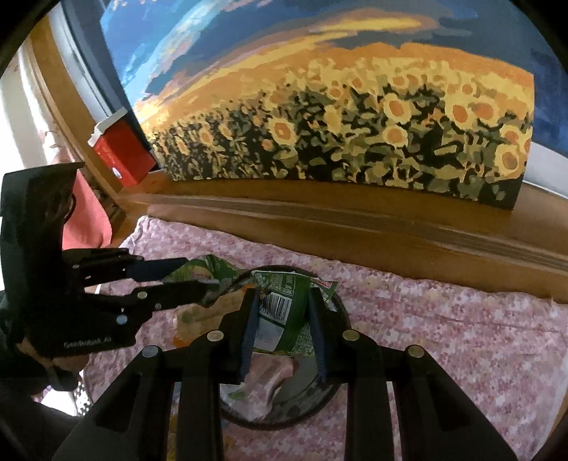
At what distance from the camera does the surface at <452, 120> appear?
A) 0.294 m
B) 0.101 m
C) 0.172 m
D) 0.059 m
B
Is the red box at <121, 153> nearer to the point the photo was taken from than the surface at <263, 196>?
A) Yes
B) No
B
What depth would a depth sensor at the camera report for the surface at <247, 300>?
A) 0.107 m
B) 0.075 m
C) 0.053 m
A
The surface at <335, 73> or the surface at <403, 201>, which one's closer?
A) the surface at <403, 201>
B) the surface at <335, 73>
B
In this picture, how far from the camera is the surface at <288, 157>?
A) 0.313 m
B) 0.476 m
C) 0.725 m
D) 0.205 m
D
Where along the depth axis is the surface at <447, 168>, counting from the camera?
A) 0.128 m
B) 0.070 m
A
